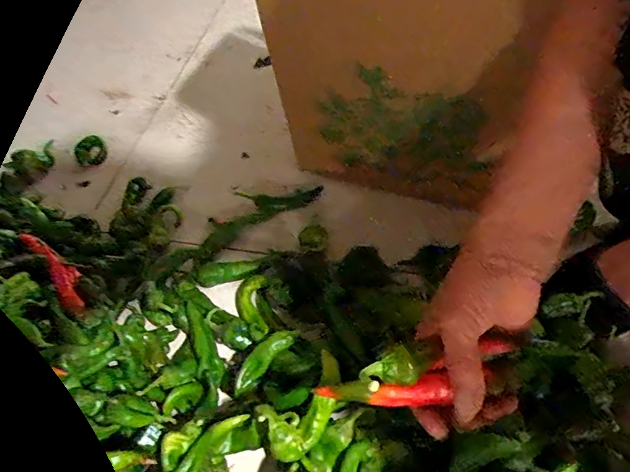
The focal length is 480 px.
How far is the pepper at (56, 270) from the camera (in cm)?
55.8
